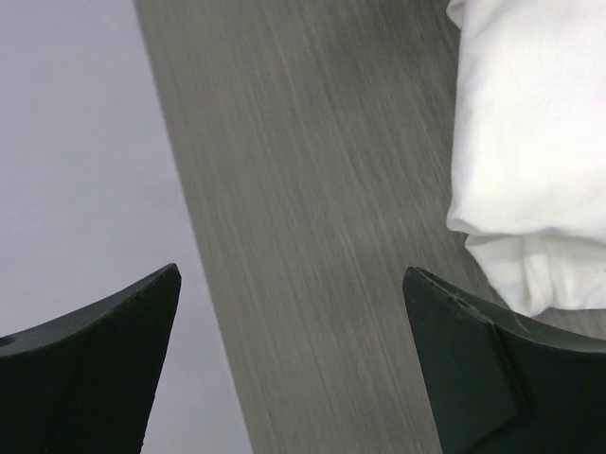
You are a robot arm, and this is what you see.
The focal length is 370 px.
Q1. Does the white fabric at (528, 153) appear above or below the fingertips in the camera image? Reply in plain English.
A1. The white fabric at (528, 153) appears above the fingertips in the camera image.

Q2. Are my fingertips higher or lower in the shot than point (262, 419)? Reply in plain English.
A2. The fingertips are higher in the shot.

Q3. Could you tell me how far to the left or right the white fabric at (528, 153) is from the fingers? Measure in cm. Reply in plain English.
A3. Measured sideways from the fingers, the position of the white fabric at (528, 153) is 12 centimeters to the right.

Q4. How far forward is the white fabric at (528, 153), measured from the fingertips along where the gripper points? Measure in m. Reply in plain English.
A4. The gripper's remaining advance to be level with the white fabric at (528, 153) is 0.06 meters.

